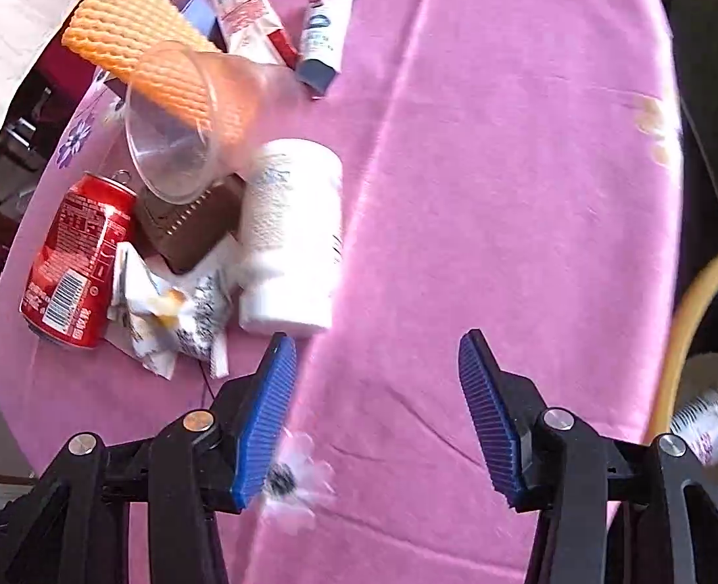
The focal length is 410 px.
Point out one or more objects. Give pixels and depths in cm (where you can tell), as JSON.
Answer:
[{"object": "tube", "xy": [325, 38], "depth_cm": 20.9}, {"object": "red-white packet", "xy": [246, 11], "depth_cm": 20.9}, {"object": "crushed red cola can", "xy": [75, 260], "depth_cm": 20.3}, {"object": "white pill bottle", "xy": [292, 239], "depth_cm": 15.8}, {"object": "clear plastic cup", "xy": [179, 127]}]

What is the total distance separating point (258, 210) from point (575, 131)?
0.159 meters

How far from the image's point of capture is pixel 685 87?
664 millimetres

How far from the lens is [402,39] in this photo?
0.739 feet

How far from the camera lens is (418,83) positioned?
211 mm

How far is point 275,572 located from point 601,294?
202mm

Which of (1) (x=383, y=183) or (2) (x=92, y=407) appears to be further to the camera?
(2) (x=92, y=407)

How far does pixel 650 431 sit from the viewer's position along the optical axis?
0.430ft

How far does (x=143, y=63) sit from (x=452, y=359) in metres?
0.206

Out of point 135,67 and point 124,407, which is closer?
point 135,67

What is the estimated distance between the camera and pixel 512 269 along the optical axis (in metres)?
0.167

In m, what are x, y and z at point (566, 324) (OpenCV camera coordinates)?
(0.086, 0.015, 0.153)

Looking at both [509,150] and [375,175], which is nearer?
[509,150]

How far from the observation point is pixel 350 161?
21.1cm

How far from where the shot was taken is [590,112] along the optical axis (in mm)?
170

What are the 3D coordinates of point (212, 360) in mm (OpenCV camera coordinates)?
(-70, 34, 185)

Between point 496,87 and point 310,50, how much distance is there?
0.109 metres

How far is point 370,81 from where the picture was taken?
223mm
